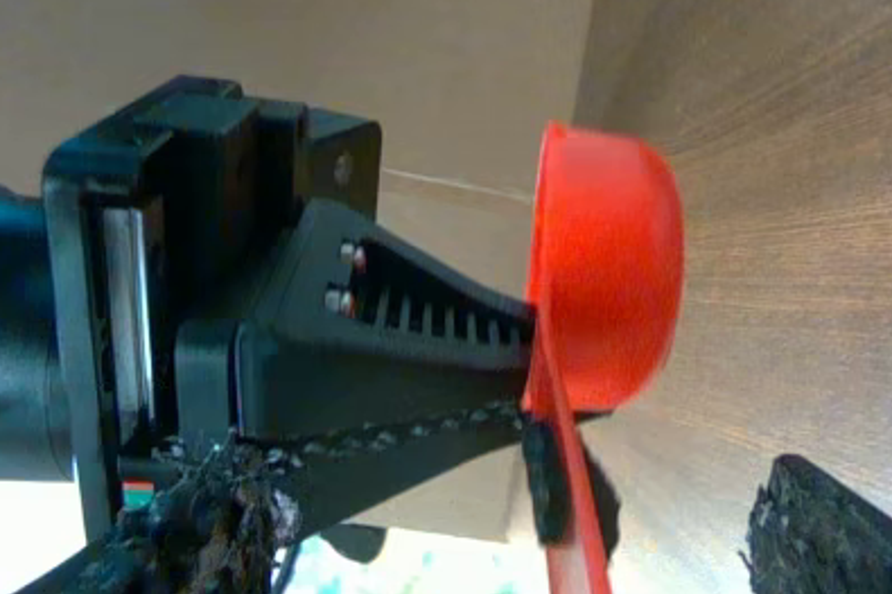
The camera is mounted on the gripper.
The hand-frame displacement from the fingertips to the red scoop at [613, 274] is 2 cm right, 0 cm up and 5 cm forward.
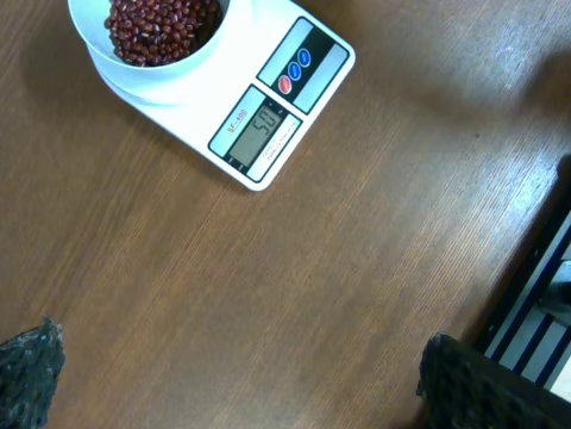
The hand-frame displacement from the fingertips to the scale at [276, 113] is 2 cm right, 0 cm up and 27 cm forward.
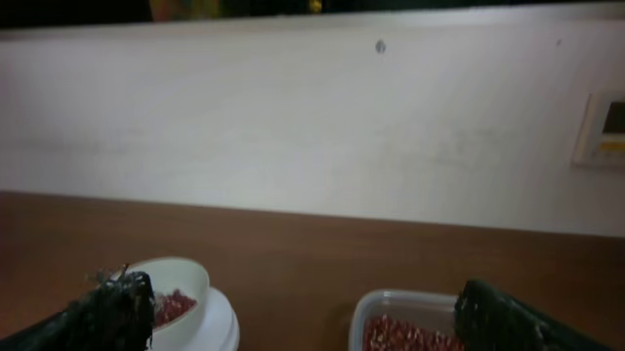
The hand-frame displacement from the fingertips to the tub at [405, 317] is 10 cm right, 21 cm down and 17 cm forward.
